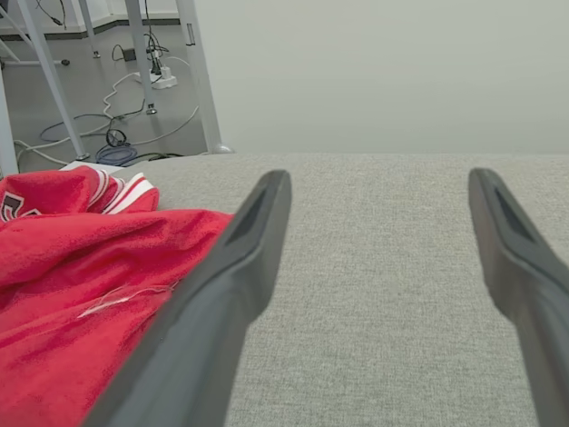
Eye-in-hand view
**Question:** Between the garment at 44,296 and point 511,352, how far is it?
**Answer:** 261 mm

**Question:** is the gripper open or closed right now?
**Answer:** It's open, with nothing between the fingers.

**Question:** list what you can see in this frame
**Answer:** A red garment with striped trim on a grey fabric surface, two gripper fingers, a pale panel, and metal legs and cables on the floor behind.

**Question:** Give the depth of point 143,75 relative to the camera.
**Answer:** 1638 mm

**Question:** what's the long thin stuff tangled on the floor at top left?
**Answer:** electrical cables

